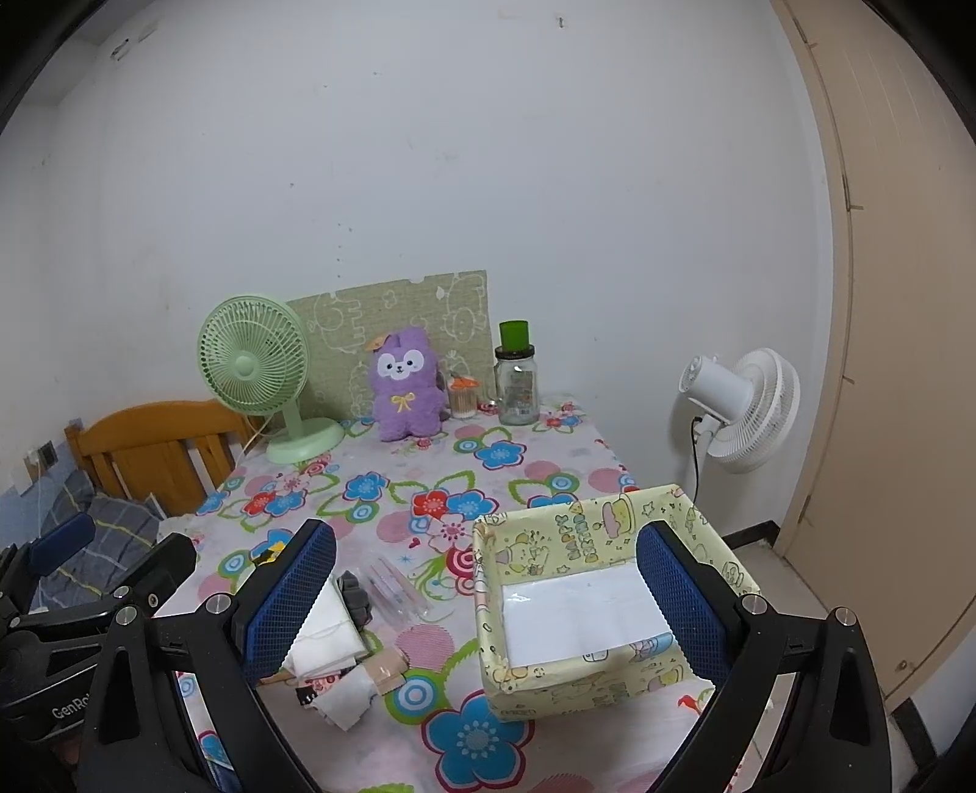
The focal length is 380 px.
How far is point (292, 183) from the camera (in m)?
0.60
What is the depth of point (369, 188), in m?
0.62
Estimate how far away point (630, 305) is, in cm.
75.9
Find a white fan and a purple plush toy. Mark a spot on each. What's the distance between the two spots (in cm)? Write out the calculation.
White fan: pixel (750, 403), depth ≈ 64.3 cm
Purple plush toy: pixel (408, 400), depth ≈ 67.2 cm
Difference across the image ≈ 69.2 cm
Depth difference = 67.2 - 64.3 = 2.9 cm
Total distance = √(difference across the image² + depth difference²) = √(69.2² + 2.9²) = 69.3 cm
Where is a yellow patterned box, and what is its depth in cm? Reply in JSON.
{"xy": [554, 540], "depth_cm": 32.1}
